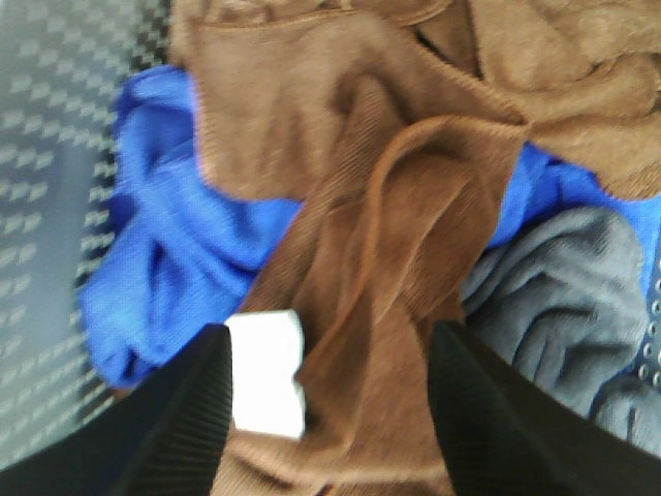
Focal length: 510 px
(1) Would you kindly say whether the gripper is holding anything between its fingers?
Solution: No, the gripper's fingers are apart and nothing is gripped between them.
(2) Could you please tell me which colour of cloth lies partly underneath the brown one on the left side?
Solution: The blue cloth lies partly underneath the brown one there.
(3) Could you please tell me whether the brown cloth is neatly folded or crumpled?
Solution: The brown cloth is crumpled.
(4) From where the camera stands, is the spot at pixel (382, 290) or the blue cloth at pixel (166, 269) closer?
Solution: The spot at pixel (382, 290).
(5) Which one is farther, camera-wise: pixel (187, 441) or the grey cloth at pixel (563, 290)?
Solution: The grey cloth at pixel (563, 290).
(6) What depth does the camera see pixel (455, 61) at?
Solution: 22.3cm.
